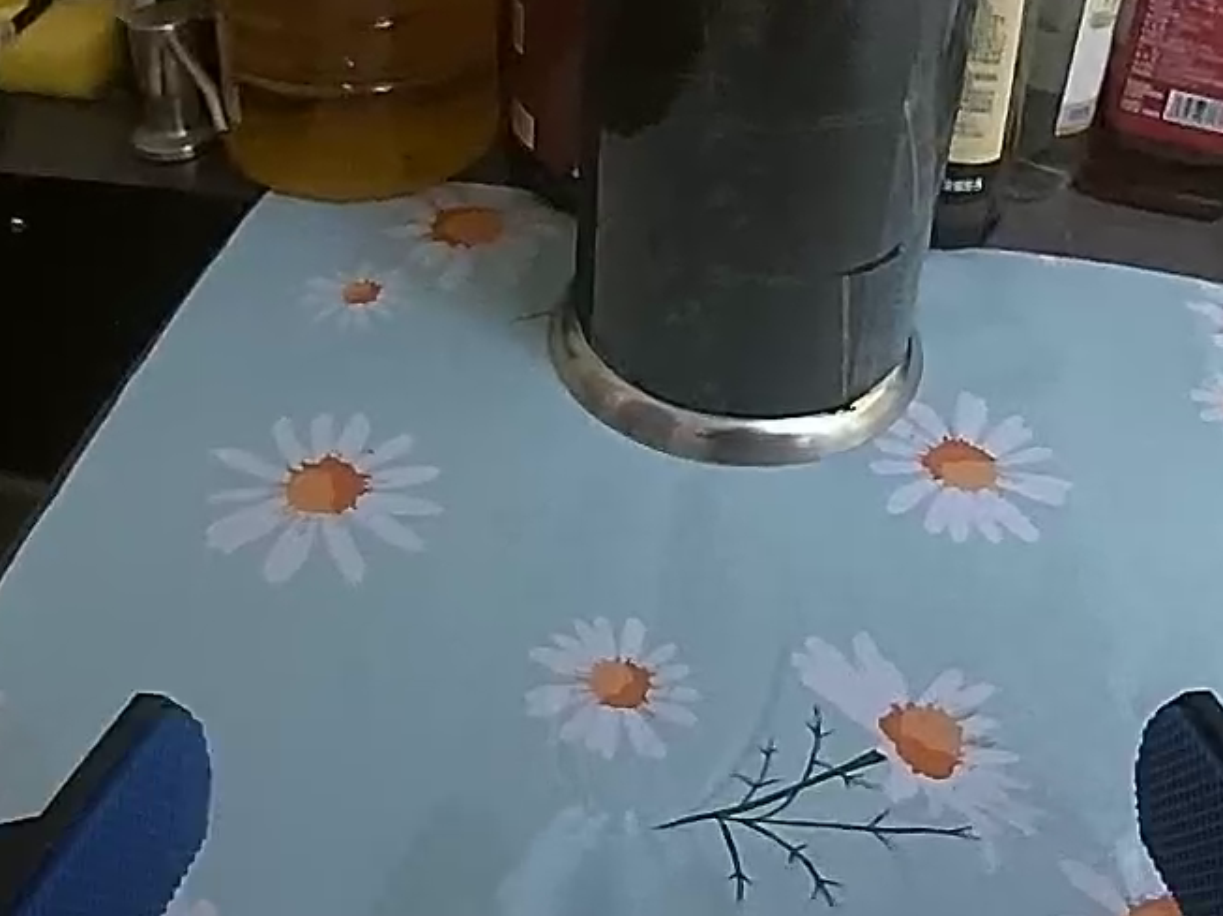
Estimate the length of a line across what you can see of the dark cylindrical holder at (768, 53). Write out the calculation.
Actual span ~ 9.5 cm
Edges: (586, 120), (946, 146)
Span in pixels = sqrt((946 - 586)**2 + (146 - 120)**2) = 361 px
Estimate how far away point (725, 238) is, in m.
0.297
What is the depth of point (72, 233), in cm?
44.6
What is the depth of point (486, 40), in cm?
41.9
